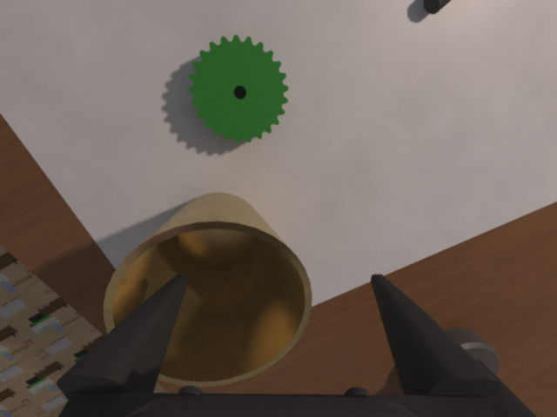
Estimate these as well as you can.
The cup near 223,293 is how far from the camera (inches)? 6.4
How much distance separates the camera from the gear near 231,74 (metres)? 0.131
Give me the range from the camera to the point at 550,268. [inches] 9.8
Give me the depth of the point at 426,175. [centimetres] 19.0
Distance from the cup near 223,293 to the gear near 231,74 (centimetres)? 12.1
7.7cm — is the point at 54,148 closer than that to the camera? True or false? false
